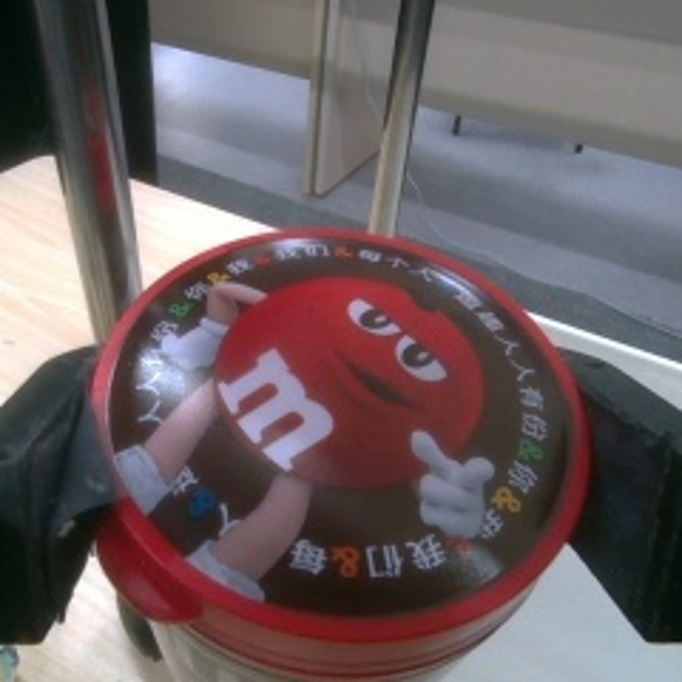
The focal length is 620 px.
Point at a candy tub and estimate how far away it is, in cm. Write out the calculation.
Position in the image: (342, 439)
Edges: (109, 453), (586, 453)
Size in the image = 586 - 109 = 477 px
Physical size ≈ 6.0 cm
Depth = focal length · physical size / size in the image = 620 · 6.0 / 477 = 7.8 cm
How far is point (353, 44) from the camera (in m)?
1.562
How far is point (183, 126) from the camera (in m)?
2.191
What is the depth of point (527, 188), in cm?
192.7
